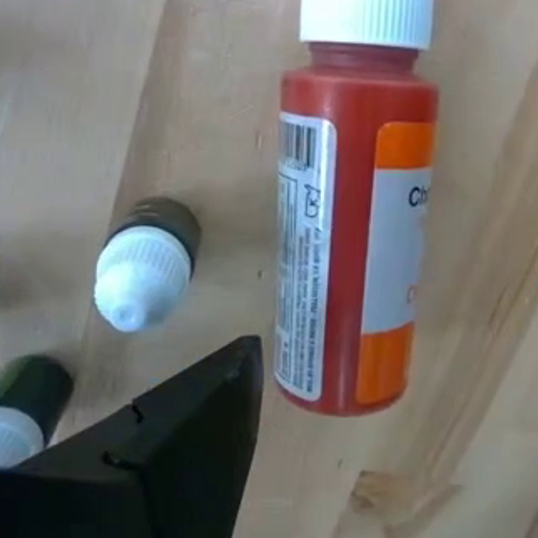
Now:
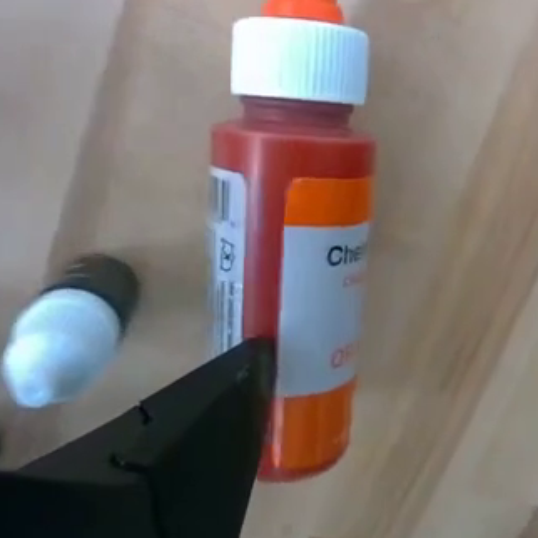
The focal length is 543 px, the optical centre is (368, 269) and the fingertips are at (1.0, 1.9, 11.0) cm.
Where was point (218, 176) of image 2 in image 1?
[294, 122]
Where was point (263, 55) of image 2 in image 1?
[335, 2]
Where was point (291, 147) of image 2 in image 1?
[364, 93]
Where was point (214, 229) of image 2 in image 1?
[293, 176]
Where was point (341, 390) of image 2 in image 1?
[406, 327]
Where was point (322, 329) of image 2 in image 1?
[400, 266]
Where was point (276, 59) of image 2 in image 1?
[348, 5]
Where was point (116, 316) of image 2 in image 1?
[186, 254]
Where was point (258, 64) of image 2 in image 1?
[330, 10]
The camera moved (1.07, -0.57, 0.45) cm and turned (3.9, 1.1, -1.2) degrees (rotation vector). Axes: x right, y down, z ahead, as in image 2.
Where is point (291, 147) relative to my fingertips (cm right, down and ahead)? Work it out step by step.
Same point in image 1: (364, 93)
Lens distortion: small
Corrected for the turn = (364, 93) rotated by (-3.9, -1.1, 1.2) degrees = (357, 133)
Shift in x = 357 - 291 = 66 px
Pixels from centre = 357 - 368 = -11 px
Depth = (focal length × move right - pixels from centre × move ahead) / shift = (543 × 1.07 - (-11) × 0.45) / 66 = (581.01 - (-4.95)) / 66 = 585.96 / 66 = 8.9 cm
Right of the camera = (x - centre x) × depth / focal length = (291 - 368) × 8.9 / 543 = -1.3 cm
Down from the camera = (y - centre y) × depth / focal length = (147 - 269) × 8.9 / 543 = -2.0 cm
From the fingertips = (right, down, depth) - fingertips = (-1.3, -2.0, 8.9) - (1.0, 1.9, 11.0) = (-2.3, -3.9, -2.1) cm
Is that point where the fingertips would close? no
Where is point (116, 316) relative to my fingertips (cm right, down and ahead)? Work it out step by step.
Same point in image 1: (186, 254)
Lens distortion: small
Corrected for the turn = (186, 254) rotated by (-3.9, -1.1, 1.2) degrees = (174, 287)
Shift in x = 174 - 116 = 58 px
Pixels from centre = 174 - 368 = -194 px
Depth = (focal length × move right - pixels from centre × move ahead) / shift = (543 × 1.07 - (-194) × 0.45) / 58 = (581.01 - (-87.3)) / 58 = 668.31 / 58 = 11.5 cm
Right of the camera = (x - centre x) × depth / focal length = (116 - 368) × 11.5 / 543 = -5.3 cm
Down from the camera = (y - centre y) × depth / focal length = (316 - 269) × 11.5 / 543 = 1.0 cm
From the fingertips = (right, down, depth) - fingertips = (-5.3, 1.0, 11.5) - (1.0, 1.9, 11.0) = (-6.3, -0.9, 0.5) cm
Is that point where the fingertips would close? no
